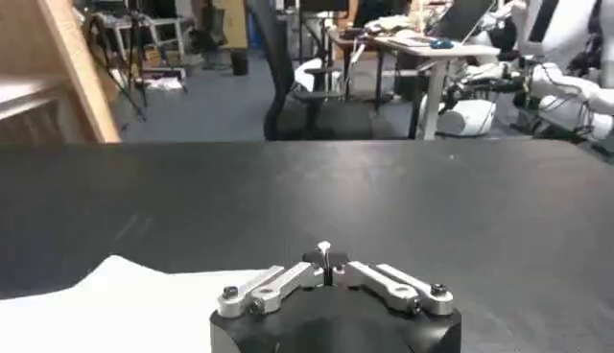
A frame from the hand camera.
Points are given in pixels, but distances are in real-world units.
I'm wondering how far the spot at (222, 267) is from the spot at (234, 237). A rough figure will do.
about 4 cm
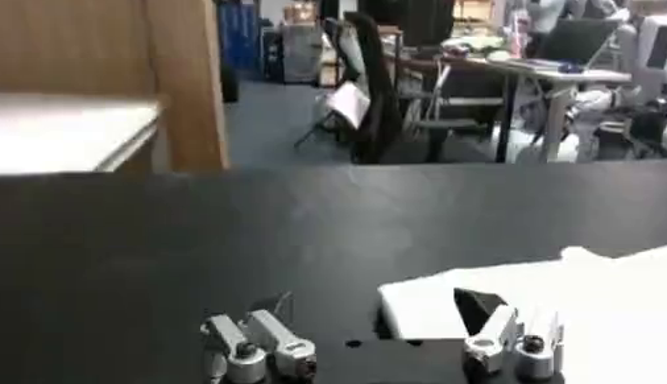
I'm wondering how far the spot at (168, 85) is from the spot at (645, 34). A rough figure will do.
about 197 cm
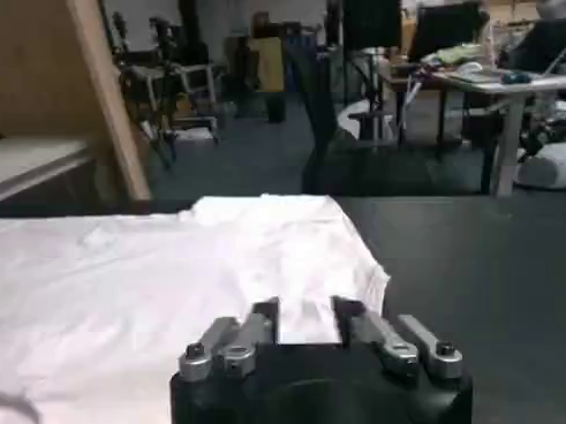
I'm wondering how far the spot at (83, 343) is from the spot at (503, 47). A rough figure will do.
about 228 cm
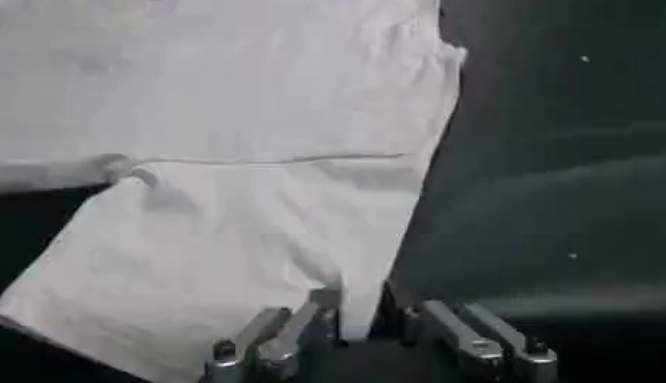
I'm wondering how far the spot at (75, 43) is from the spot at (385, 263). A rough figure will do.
about 42 cm
